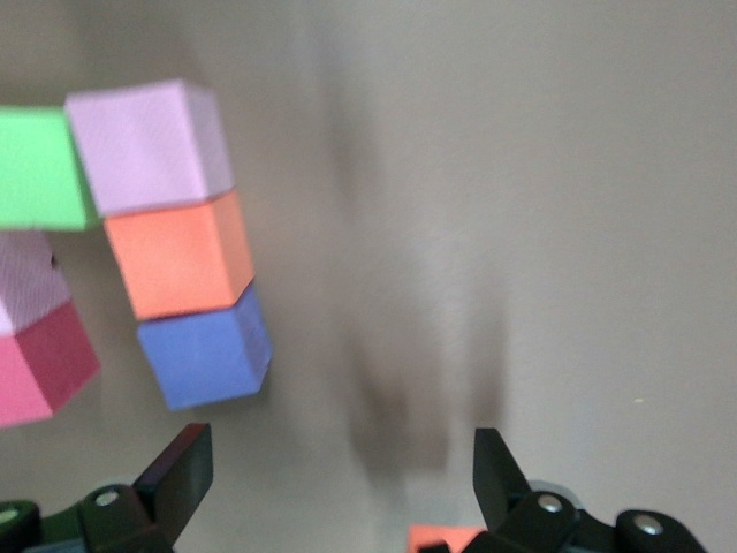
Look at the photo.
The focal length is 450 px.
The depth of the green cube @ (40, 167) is 23.0cm.
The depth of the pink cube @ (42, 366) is 27.5cm.
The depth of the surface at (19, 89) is 27.2cm.
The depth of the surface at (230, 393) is 28.0cm.
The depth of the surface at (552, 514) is 10.1cm.
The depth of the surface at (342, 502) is 38.0cm.
